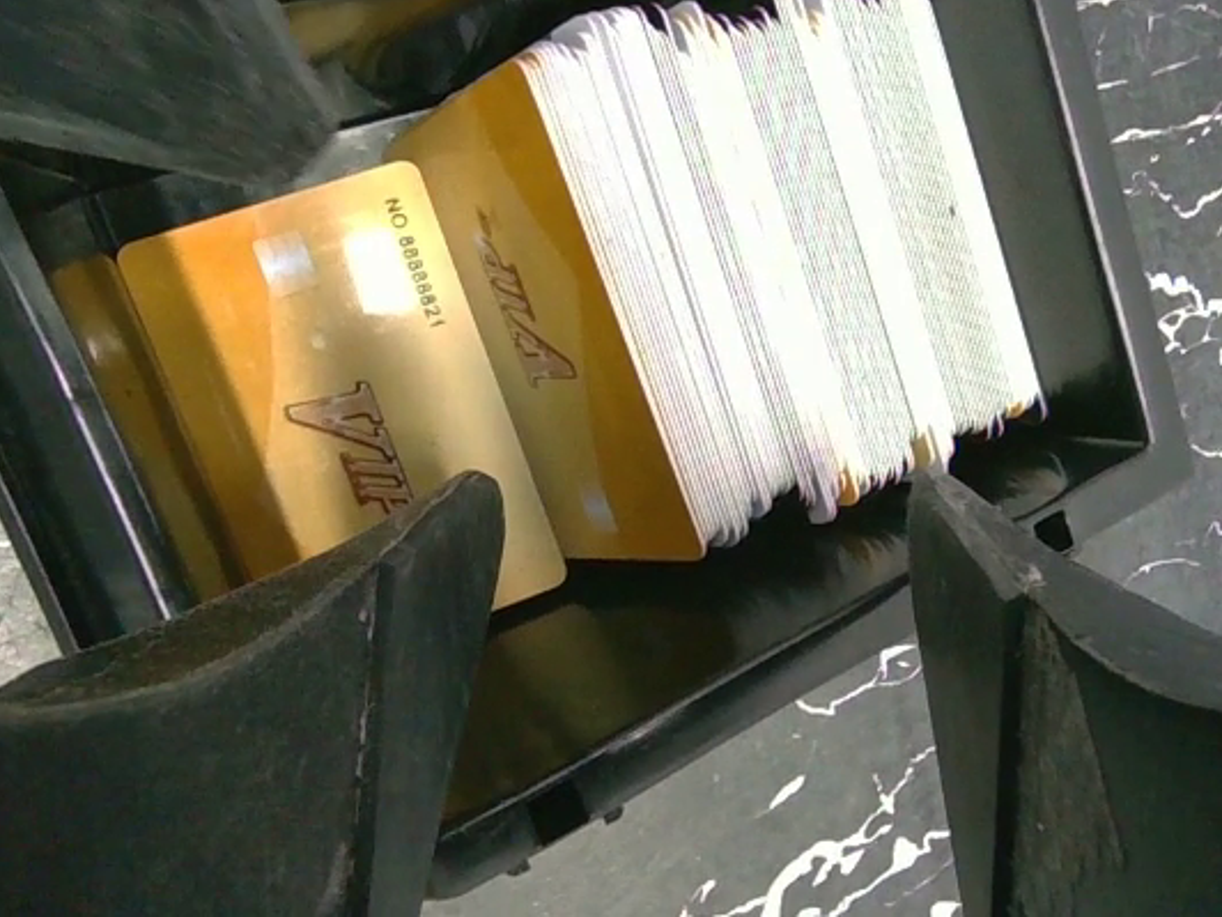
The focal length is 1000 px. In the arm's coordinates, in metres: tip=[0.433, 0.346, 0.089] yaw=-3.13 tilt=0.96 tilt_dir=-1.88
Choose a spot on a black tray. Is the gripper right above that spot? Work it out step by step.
Black tray: at (644, 663)
Going straight down, the gripper lands at: (663, 485)
Gap right in the picture ≈ -0.005 m
Gap up in the picture ≈ -0.026 m
Picture right, in the arm's axes = (cos(yaw), sin(yaw)) = (cos(-3.13), sin(-3.13)) = (-1.000, -0.012)
Picture up, in the arm's axes = (-sin(yaw), cos(yaw)) = (0.012, -1.000)
Move = gap right × picture right + gap up × picture up = -0.005 × (-1.000, -0.012) + (-0.026) × (0.012, -1.000) = (0.005, 0.026) m
New position = tip + move = (0.433, 0.346) + (0.005, 0.026) = (0.438, 0.372) m
Distance to move = √(0.005² + 0.026²) = 0.026 m
Lined up (within 0.02 m)? 0.026 ≥ 0.02, so no
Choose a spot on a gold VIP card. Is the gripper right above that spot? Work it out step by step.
Gold VIP card: at (299, 297)
Going straight down, the gripper lands at: (663, 485)
Gap right in the picture ≈ -0.054 m
Gap up in the picture ≈ 0.033 m
Picture right, in the arm's axes = (cos(yaw), sin(yaw)) = (cos(-3.13), sin(-3.13)) = (-1.000, -0.012)
Picture up, in the arm's axes = (-sin(yaw), cos(yaw)) = (0.012, -1.000)
Move = gap right × picture right + gap up × picture up = -0.054 × (-1.000, -0.012) + 0.033 × (0.012, -1.000) = (0.054, -0.032) m
New position = tip + move = (0.433, 0.346) + (0.054, -0.032) = (0.487, 0.314) m
Distance to move = √(0.054² + (-0.032)²) = 0.063 m
Lined up (within 0.02 m)? 0.063 ≥ 0.02, so no
